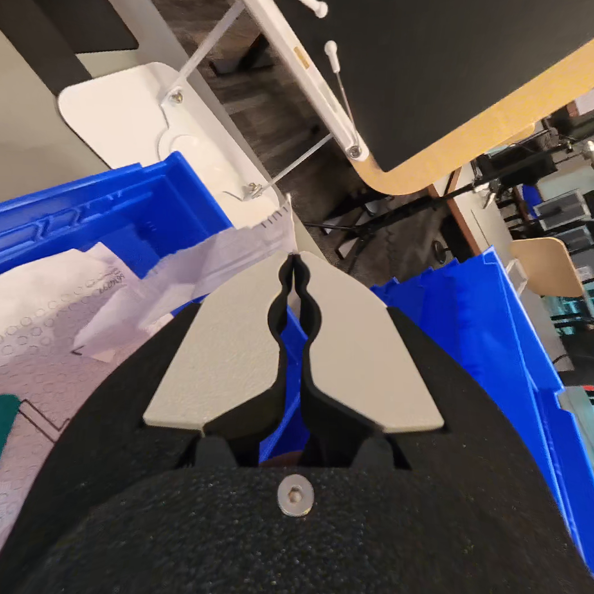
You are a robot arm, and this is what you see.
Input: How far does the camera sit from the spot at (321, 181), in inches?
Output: 77.7
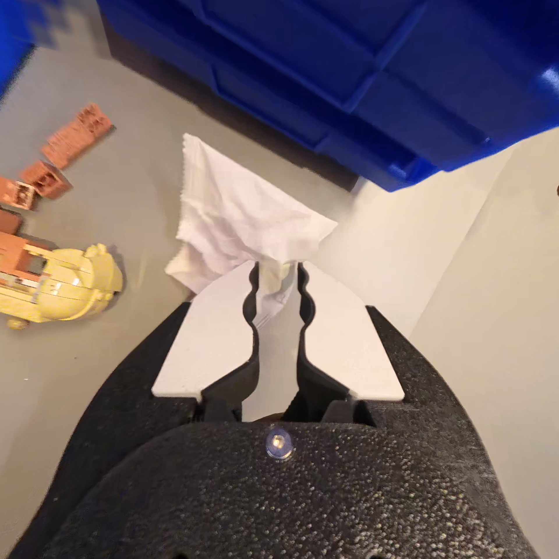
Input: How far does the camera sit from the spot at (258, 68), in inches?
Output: 5.0
